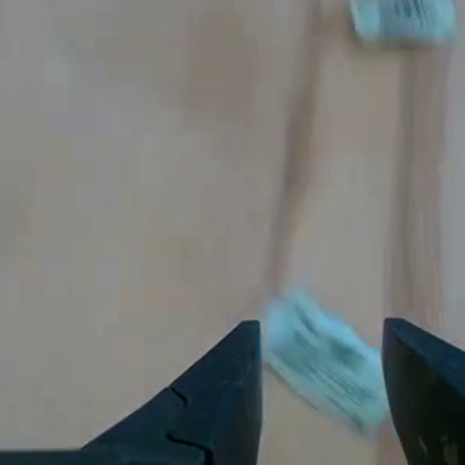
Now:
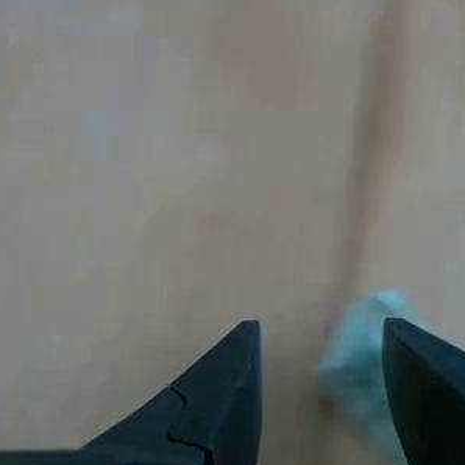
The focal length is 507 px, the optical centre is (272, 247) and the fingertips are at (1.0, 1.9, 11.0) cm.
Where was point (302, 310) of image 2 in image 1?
[240, 308]
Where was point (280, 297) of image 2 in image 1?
[225, 300]
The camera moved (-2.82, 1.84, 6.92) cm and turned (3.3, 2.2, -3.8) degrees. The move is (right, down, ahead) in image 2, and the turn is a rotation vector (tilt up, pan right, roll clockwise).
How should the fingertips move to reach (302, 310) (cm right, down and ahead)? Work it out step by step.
In image 1: (240, 308)
Lens distortion: small
Without the rotation = (240, 308) rotated by (-3.3, -2.2, 3.8) degrees = (215, 335)
Disparity in x = 215 - 302 = -87 px
Pixels from centre = 215 - 272 = -57 px
Depth = (focal length · move right - pixels from centre · move ahead) / disparity = (507 · (-2.82) - (-57) · 6.92) / (-87) = (-1429.74 - (-394.44)) / (-87) = -1035.3 / (-87) = 11.9 cm
Right of the camera = (x - centre x) · depth / focal length = (302 - 272) · 11.9 / 507 = 0.7 cm
Down from the camera = (y - centre y) · depth / focal length = (310 - 247) · 11.9 / 507 = 1.5 cm
From the fingertips = (right, down, depth) - fingertips = (0.7, 1.5, 11.9) - (1.0, 1.9, 11.0) = (-0.3, -0.4, 0.9) cm
Would closing now pinch that exact spot? maybe
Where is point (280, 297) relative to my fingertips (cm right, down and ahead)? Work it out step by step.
In image 1: (225, 300)
Lens distortion: small
Without the rotation = (225, 300) rotated by (-3.3, -2.2, 3.8) degrees = (200, 326)
Disparity in x = 200 - 280 = -80 px
Pixels from centre = 200 - 272 = -72 px
Depth = (focal length · move right - pixels from centre · move ahead) / disparity = (507 · (-2.82) - (-72) · 6.92) / (-80) = (-1429.74 - (-498.24)) / (-80) = -931.5 / (-80) = 11.6 cm
Right of the camera = (x - centre x) · depth / focal length = (280 - 272) · 11.6 / 507 = 0.2 cm
Down from the camera = (y - centre y) · depth / focal length = (297 - 247) · 11.6 / 507 = 1.1 cm
From the fingertips = (right, down, depth) - fingertips = (0.2, 1.1, 11.6) - (1.0, 1.9, 11.0) = (-0.8, -0.8, 0.6) cm
Would closing now pinch that exact spot? maybe
